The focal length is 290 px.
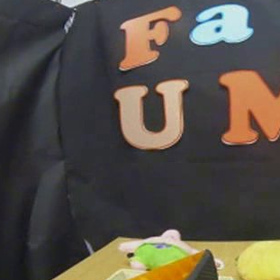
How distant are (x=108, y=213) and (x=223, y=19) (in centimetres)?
92.6

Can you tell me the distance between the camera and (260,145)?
0.869 meters

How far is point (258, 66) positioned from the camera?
0.889m

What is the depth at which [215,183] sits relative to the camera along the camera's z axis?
93.6cm

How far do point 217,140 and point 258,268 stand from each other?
1.817 feet

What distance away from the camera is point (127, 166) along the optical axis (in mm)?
1103

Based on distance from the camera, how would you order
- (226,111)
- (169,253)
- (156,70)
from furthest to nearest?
(156,70)
(226,111)
(169,253)

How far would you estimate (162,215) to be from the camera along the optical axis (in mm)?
1032

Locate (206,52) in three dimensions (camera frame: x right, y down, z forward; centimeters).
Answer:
(21.1, -35.1, 98.3)

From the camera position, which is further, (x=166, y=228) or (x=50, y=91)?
(x=50, y=91)

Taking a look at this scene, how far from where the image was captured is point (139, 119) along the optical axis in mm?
1084

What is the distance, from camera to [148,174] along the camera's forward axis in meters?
1.060

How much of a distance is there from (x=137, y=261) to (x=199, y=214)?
0.416 metres

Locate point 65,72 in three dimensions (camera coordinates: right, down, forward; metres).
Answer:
(-0.346, -0.311, 1.209)

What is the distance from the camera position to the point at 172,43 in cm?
105.2

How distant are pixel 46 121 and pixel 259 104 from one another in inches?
31.93

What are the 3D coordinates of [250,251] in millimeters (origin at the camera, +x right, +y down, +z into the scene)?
(208, 265, 534)

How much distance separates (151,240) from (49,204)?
1.879ft

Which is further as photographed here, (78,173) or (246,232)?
(78,173)

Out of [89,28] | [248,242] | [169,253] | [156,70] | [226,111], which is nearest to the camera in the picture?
[169,253]

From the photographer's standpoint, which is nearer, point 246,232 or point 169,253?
point 169,253

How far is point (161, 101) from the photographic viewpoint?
1046mm

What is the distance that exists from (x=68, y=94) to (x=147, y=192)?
544mm
